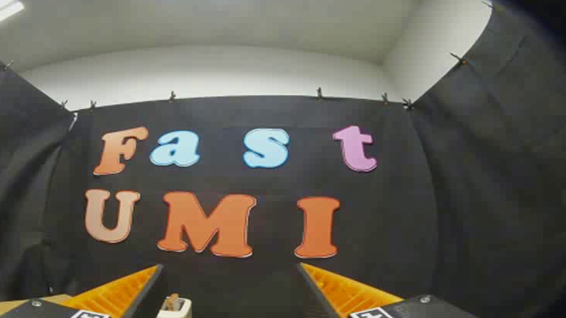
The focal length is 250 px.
the spot at (264, 180) z distance from camera: 102 cm
measured depth of the spot at (334, 155): 110 cm
the spot at (329, 262) camera range: 91 cm
